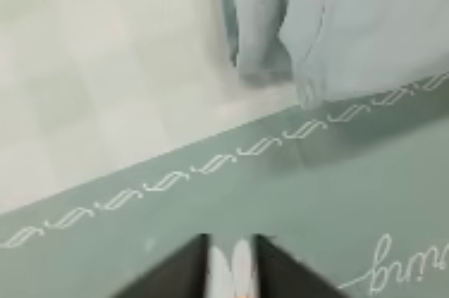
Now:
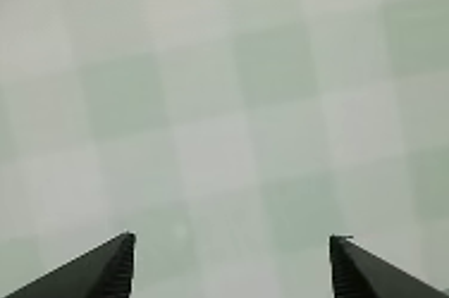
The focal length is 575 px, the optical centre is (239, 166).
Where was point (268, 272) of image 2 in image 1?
[148, 113]
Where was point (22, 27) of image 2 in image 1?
out of view
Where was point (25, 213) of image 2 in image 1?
out of view
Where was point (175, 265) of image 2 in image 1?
[74, 116]
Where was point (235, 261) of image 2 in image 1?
[121, 107]
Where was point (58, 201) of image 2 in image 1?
out of view
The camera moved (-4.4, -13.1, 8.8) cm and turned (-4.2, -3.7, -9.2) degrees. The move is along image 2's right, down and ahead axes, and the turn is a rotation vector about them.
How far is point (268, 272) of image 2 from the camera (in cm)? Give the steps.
Match in image 1: (148, 113)
Lens distortion: small
Corrected for the turn = (148, 113) rotated by (4.2, 3.7, 9.2) degrees = (198, 60)
Parallax in y = 60 - 272 = -212 px
Pixels from centre = 60 - 166 = -106 px
Depth = (focal length · move down - pixels from centre · move ahead) / parallax = (575 · (-13.1) - (-106) · 8.8) / (-212) = (-7532.5 - (-932.8)) / (-212) = -6599.7 / (-212) = 31.1 cm
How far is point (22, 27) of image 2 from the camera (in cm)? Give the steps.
Match in image 1: out of view, so can't triangulate
Depth by eye ≈ 28.7 cm
